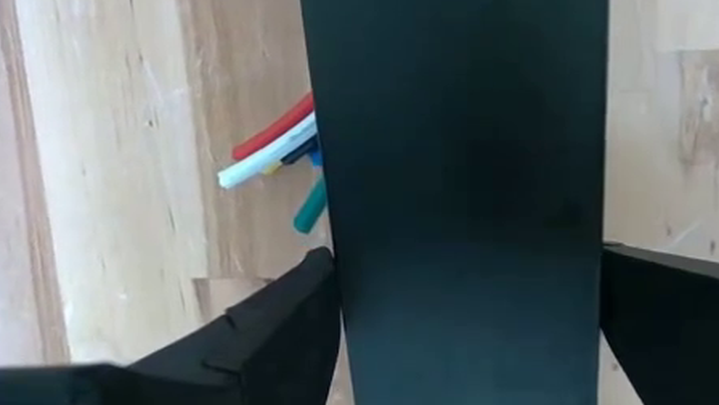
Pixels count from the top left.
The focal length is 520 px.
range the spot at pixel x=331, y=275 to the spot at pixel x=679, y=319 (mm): 56
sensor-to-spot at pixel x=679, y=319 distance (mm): 72
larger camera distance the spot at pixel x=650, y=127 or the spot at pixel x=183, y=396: spot at pixel x=650, y=127
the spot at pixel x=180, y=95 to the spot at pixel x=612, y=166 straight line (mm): 121
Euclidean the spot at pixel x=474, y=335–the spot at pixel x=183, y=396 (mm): 60
